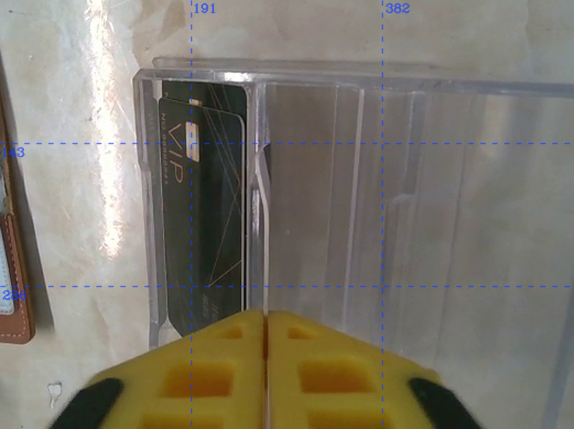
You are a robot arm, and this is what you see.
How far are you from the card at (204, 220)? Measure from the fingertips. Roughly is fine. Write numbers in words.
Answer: four centimetres
